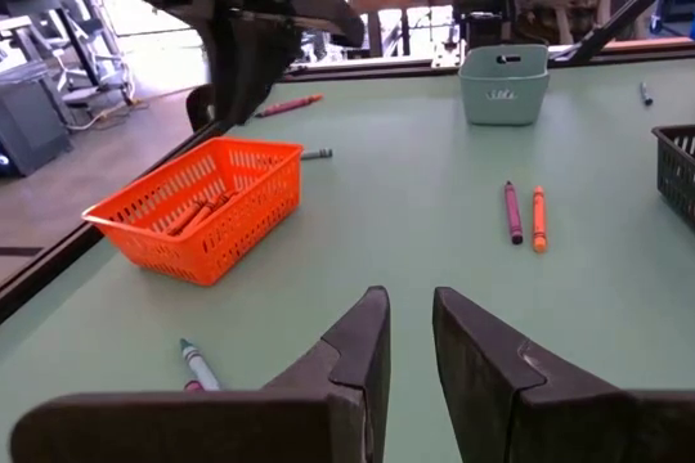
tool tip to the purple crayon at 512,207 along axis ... 26 centimeters
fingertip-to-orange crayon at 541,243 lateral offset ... 12 centimeters to the right
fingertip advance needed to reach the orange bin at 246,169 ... 34 centimeters
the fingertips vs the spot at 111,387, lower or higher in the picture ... higher
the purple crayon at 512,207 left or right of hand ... right
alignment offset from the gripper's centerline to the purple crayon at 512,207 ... 11 centimeters to the right, 5 centimeters down
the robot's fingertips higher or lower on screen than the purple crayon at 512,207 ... lower
